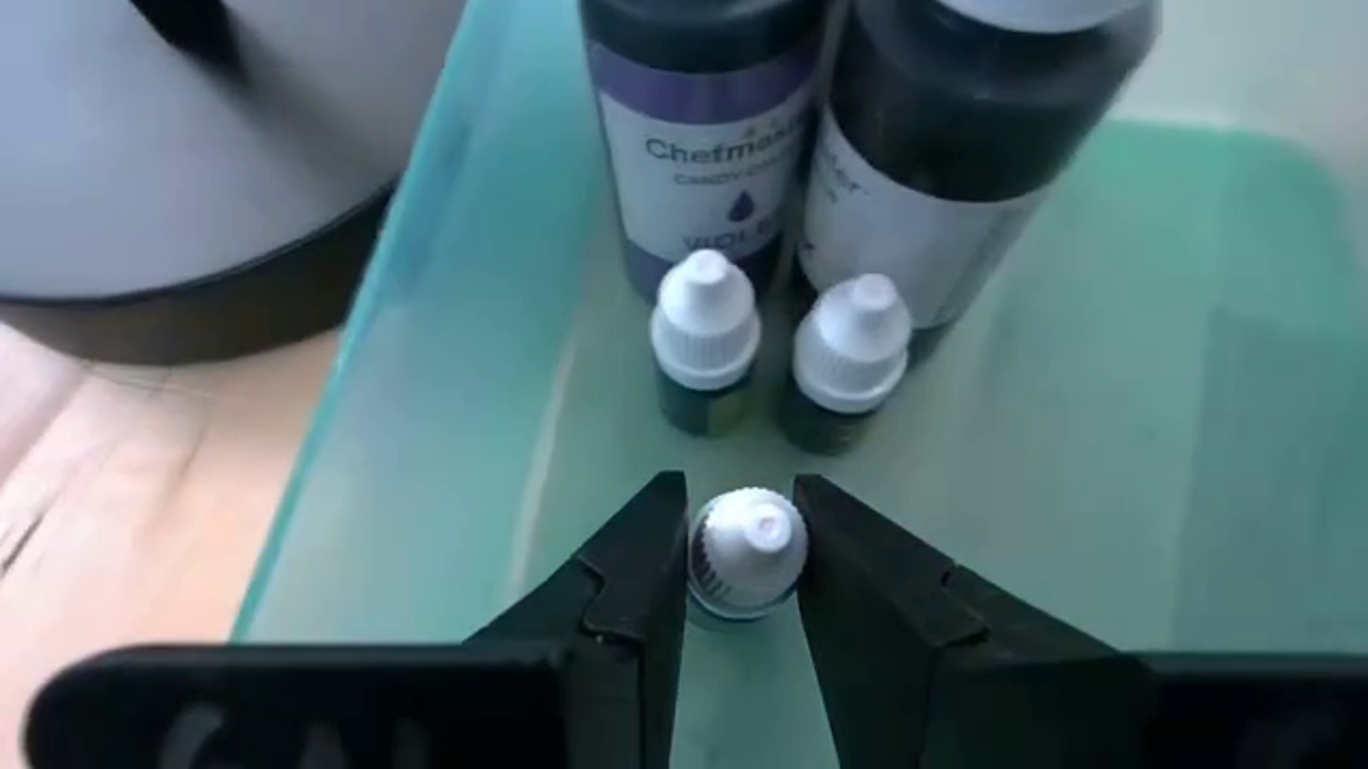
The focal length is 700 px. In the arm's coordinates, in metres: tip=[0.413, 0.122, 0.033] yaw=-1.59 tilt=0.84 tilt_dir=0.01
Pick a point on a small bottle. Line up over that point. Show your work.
Small bottle: pixel (706, 319)
Going straight down, the gripper lands at: (752, 512)
Gap right in the picture ≈ -0.006 m
Gap up in the picture ≈ 0.021 m
Picture right, in the arm's axes = (cos(yaw), sin(yaw)) = (cos(-1.59), sin(-1.59)) = (-0.019, -1.000)
Picture up, in the arm's axes = (-sin(yaw), cos(yaw)) = (1.000, -0.019)
Move = gap right * picture right + gap up * picture up = -0.006 * (-0.019, -1.000) + 0.021 * (1.000, -0.019) = (0.021, 0.006) m
Goal = tip + move = (0.413, 0.122) + (0.021, 0.006) = (0.434, 0.128) m
Length of the move = sqrt(0.021^2 + 0.006^2) = 0.022 m
Lined up already (within 0.02 m)? 0.022 >= 0.02, so no
